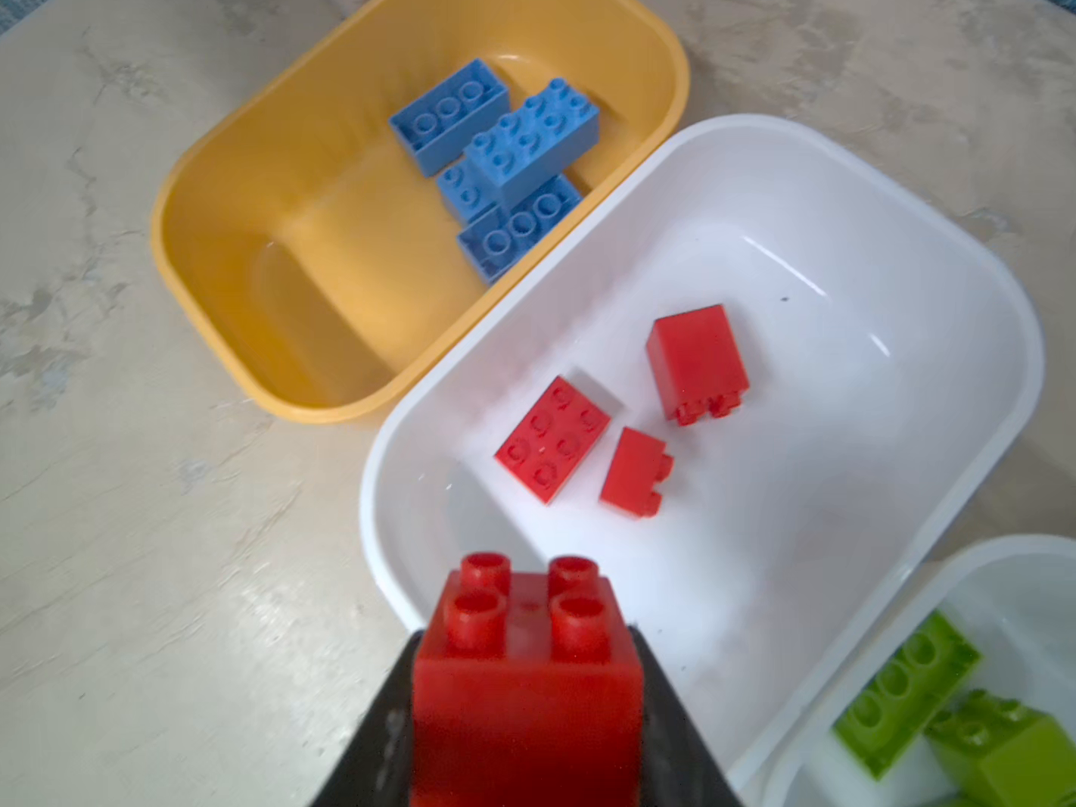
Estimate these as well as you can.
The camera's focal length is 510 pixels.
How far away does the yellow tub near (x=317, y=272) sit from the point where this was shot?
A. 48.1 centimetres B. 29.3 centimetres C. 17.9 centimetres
B
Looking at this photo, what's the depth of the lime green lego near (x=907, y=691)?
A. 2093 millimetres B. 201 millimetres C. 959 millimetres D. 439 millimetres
B
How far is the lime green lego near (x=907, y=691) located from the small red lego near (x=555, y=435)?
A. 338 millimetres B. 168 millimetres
B
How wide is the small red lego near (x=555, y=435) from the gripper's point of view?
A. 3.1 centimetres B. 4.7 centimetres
A
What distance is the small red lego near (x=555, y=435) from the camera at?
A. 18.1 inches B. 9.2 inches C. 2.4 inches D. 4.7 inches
B
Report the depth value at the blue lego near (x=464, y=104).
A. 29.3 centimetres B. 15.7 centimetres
A
